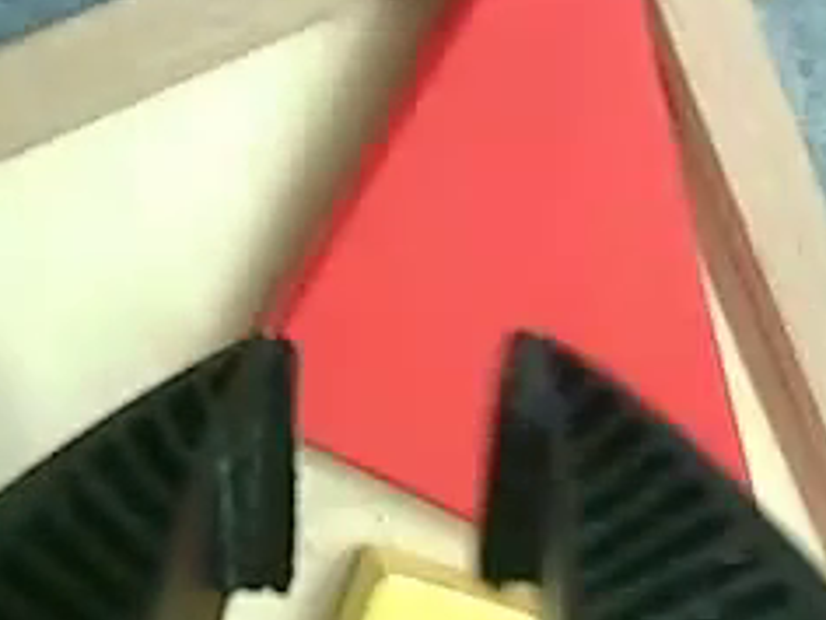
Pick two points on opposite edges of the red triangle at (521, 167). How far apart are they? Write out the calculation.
Physical size ≈ 3.4 cm
Edge pixels: (339, 205), (672, 136)
Size in the image = √((672 − 339)² + (205 − 136)²) = 340 px
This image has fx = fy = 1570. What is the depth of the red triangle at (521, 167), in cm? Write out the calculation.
Depth = focal length × physical size ÷ size in the image = 1570 × 3.4 ÷ 340 = 15.7 cm
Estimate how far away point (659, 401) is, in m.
0.161
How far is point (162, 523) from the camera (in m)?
0.102
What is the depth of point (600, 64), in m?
0.157
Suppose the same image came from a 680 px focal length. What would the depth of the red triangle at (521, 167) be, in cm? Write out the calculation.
Depth = focal length × physical size ÷ size in the image = 680 × 3.4 ÷ 340 = 6.8 cm
